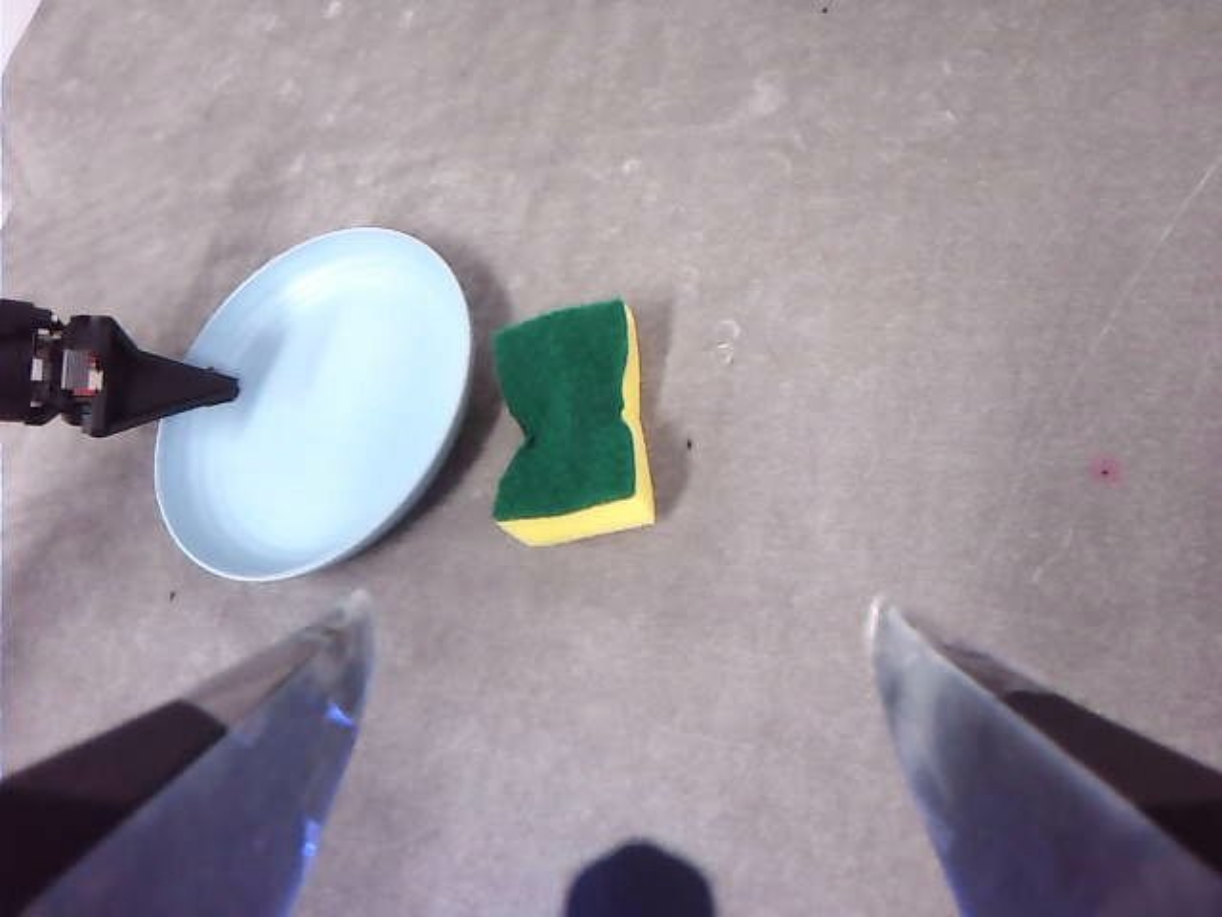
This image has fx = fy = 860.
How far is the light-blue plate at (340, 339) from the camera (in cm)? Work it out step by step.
Real span ≈ 19.5 cm
Opposite edges: (230, 577), (401, 234)
Apparent span = √((401 − 230)² + (577 − 234)²) = 383 px
Depth = focal length × real span ÷ apparent span = 860 × 19.5 ÷ 383 = 43.8 cm
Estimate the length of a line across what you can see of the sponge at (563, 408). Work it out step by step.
Real span ≈ 10.3 cm
Opposite edges: (554, 312), (577, 538)
Apparent span = √((577 − 554)² + (538 − 312)²) = 227 px
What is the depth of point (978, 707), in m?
0.10
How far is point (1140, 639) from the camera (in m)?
0.28
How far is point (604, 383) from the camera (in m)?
0.37
